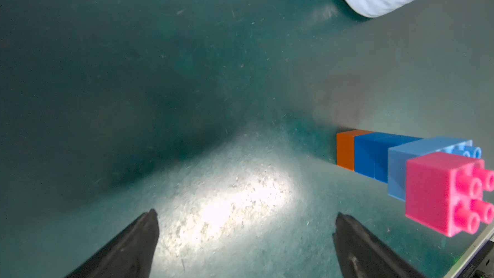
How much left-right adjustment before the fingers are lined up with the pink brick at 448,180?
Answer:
Laterally, the pink brick at 448,180 lies away from the gripper tips by 9.4 cm right.
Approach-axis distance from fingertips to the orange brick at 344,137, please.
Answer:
Measured along the approach axis, the fingertips are short of the orange brick at 344,137 by 8.6 cm.
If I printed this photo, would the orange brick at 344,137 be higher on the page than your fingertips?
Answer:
Yes.
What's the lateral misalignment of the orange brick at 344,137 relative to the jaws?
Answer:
The sideways correction needed to align the end effector with the orange brick at 344,137 is 9.1 cm right.
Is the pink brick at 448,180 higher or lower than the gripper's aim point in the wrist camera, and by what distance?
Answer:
Seen from the wrist camera, the pink brick at 448,180 sits off the gripper axis vertically, at 2.5 cm up.
